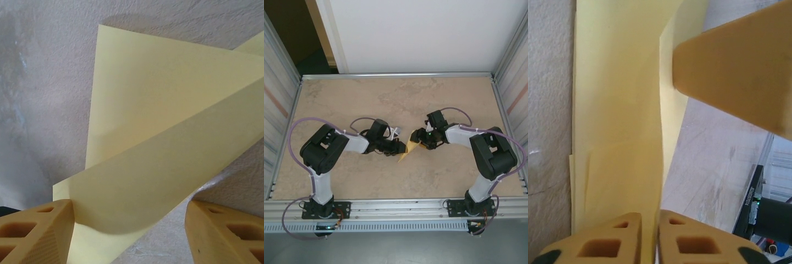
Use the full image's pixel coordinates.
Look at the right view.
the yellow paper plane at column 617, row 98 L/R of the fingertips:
Left.
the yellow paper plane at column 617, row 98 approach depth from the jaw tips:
2.4 cm.
